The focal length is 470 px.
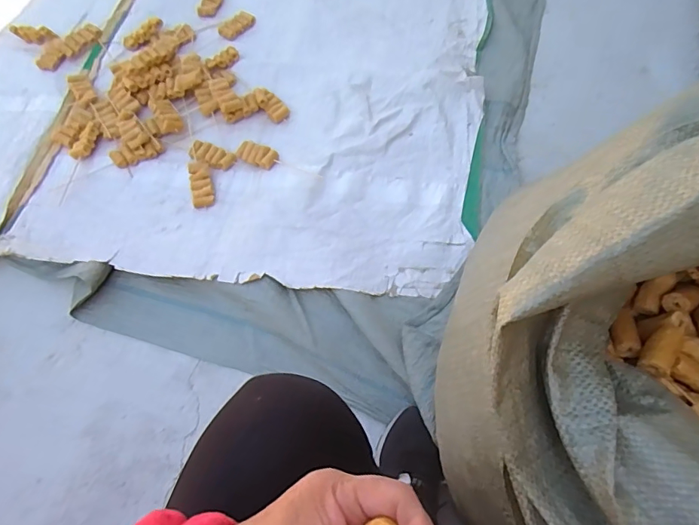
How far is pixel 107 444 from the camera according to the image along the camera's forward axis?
0.74m

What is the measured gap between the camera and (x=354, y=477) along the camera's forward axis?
0.24m

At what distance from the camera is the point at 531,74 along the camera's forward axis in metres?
1.07

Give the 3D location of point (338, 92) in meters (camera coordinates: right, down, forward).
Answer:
(-0.024, -0.374, 1.026)

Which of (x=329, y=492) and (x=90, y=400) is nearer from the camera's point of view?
(x=329, y=492)

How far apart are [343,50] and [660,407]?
3.344 ft

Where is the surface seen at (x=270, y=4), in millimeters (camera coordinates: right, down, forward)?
(-203, -658, 1194)

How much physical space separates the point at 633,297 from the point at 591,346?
141 mm

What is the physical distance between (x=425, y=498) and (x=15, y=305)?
0.77m

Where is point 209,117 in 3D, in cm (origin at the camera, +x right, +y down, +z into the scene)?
(-30.3, -31.3, 100.9)

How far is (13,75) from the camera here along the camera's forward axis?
1.10 meters

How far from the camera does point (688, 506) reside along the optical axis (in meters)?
0.25

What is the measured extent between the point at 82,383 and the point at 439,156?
778mm

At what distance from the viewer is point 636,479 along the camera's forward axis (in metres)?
0.27

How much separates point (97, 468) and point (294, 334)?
1.182ft

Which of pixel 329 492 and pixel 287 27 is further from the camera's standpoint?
pixel 287 27

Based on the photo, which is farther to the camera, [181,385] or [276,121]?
[276,121]

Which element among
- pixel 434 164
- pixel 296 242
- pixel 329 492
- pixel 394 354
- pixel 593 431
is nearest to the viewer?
pixel 329 492

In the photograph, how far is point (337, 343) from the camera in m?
0.78

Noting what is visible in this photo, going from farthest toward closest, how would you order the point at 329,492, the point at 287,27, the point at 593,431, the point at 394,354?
the point at 287,27 → the point at 394,354 → the point at 593,431 → the point at 329,492

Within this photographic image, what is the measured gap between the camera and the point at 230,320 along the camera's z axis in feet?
2.65

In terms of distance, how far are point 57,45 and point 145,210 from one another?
0.56m

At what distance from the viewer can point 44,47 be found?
1.12 metres
